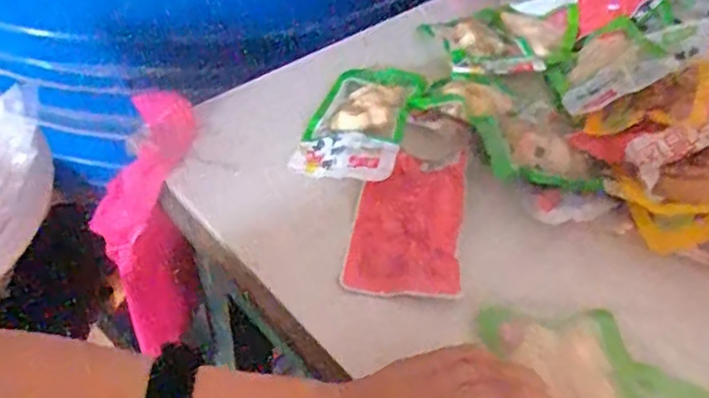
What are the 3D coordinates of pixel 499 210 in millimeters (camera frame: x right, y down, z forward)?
(101, 8, 456)

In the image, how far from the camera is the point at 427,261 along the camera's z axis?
1.424 ft

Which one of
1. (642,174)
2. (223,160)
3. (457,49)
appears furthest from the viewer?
(457,49)

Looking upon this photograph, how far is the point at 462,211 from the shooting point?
458 millimetres

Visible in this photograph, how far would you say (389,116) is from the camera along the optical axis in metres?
0.510

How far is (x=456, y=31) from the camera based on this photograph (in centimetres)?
61.9

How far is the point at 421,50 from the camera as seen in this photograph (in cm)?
61.7

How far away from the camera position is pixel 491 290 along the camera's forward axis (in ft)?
1.371

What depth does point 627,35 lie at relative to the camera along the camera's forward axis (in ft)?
1.826

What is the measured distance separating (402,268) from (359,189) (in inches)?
2.98

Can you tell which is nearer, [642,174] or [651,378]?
[651,378]

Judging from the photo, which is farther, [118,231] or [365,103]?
[365,103]

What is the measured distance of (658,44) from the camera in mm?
526

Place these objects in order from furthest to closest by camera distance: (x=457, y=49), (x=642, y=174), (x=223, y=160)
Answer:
(x=457, y=49) → (x=223, y=160) → (x=642, y=174)

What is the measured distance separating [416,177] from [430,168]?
0.048ft

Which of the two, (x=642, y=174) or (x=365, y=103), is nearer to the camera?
(x=642, y=174)

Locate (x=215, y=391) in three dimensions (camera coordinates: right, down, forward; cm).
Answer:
(-6.7, 9.3, 31.6)

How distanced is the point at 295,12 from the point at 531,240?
0.716 m

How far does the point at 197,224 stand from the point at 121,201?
66mm

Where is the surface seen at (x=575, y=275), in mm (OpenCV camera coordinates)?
(143, 49, 426)

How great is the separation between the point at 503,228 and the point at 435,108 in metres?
0.132

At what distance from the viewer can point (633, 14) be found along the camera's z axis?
22.39 inches

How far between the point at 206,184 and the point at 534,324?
9.69 inches
